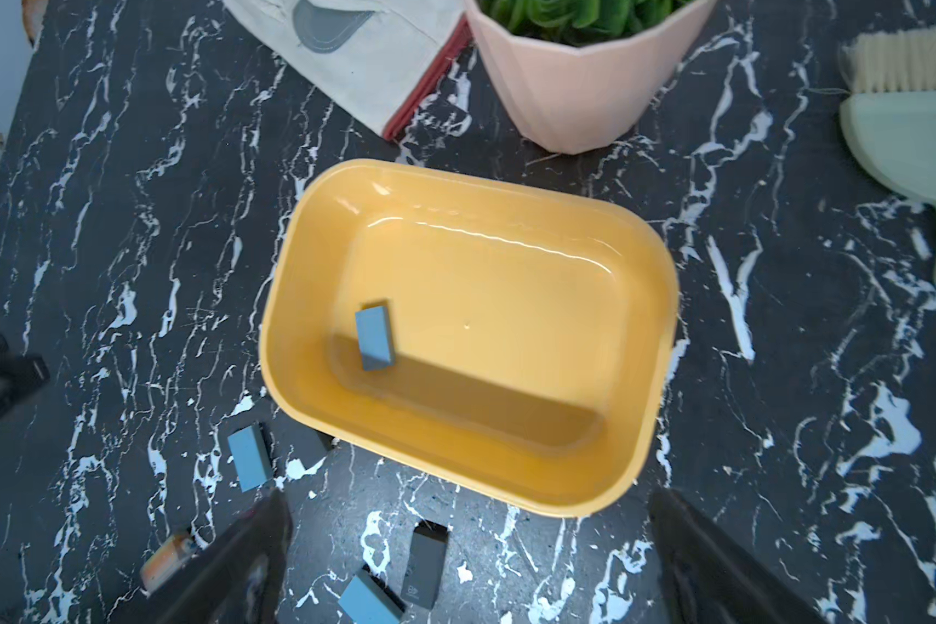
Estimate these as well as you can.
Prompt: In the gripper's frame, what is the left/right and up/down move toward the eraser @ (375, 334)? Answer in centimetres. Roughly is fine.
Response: 8 cm left, 6 cm down

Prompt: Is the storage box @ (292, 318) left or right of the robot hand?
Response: left

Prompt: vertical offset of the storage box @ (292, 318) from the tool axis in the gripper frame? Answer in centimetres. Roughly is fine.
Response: 4 cm down

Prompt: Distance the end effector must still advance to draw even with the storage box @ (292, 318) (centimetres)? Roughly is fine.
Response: 17 cm

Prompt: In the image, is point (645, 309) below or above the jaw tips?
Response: above

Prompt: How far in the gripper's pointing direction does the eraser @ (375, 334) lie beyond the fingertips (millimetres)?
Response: 178 mm

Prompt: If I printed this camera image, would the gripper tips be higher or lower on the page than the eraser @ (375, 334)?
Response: lower

